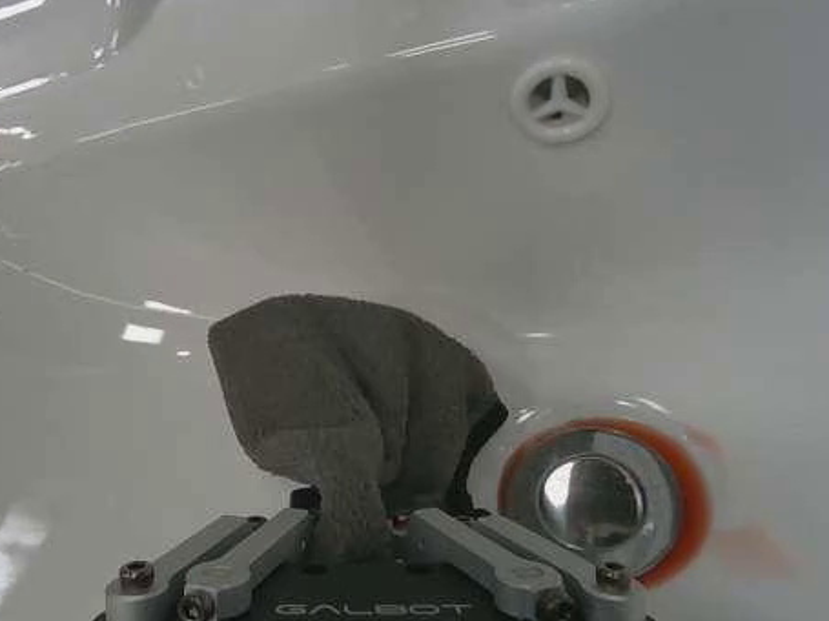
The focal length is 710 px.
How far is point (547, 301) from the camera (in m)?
0.250
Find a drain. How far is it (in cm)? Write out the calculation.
Pixel: (560, 101)
Endpoints: (515, 118), (603, 83)
Size in pixels = sqrt((603 - 515)**2 + (118 - 83)**2) = 95 px
Physical size ~ 2.6 cm
Distance = focal length * physical size / size in pixels = 710 * 2.6 / 95 = 19.4 cm
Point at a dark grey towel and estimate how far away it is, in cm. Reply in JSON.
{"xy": [361, 405], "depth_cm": 18.9}
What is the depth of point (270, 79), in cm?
24.7
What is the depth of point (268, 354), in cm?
20.1
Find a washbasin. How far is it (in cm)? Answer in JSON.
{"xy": [70, 132], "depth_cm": 29.3}
